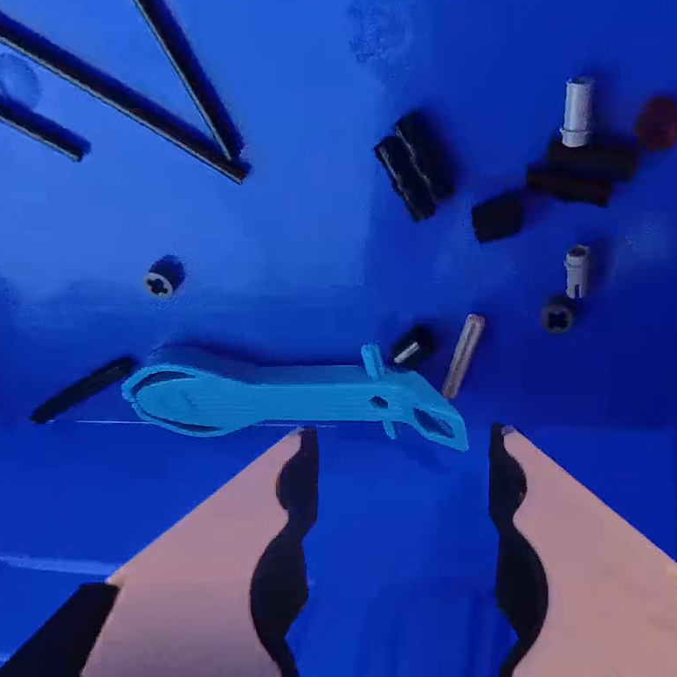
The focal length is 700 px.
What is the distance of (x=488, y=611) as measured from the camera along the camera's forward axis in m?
0.15

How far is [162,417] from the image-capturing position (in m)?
0.20

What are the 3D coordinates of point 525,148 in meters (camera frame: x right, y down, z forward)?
(0.036, -0.033, 0.139)

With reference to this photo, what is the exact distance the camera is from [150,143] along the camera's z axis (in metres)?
0.17

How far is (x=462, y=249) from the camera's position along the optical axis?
0.15m

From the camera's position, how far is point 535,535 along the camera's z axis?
3.83 inches

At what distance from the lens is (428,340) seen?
168 millimetres

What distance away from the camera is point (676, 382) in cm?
15.5

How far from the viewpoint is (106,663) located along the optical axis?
0.08m

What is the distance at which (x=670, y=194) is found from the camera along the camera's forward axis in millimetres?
135
